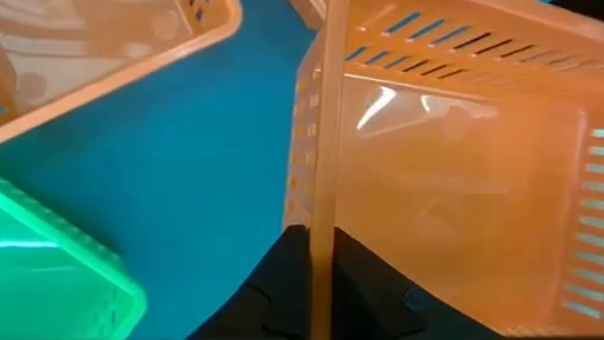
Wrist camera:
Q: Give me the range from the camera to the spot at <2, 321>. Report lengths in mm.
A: ~199 millimetres
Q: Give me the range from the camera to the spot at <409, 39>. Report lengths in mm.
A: ~135 millimetres
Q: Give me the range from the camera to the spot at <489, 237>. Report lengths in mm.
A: ~188 millimetres
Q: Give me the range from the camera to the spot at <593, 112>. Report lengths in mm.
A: ~194 millimetres
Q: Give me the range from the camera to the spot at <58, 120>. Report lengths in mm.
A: ~197 millimetres
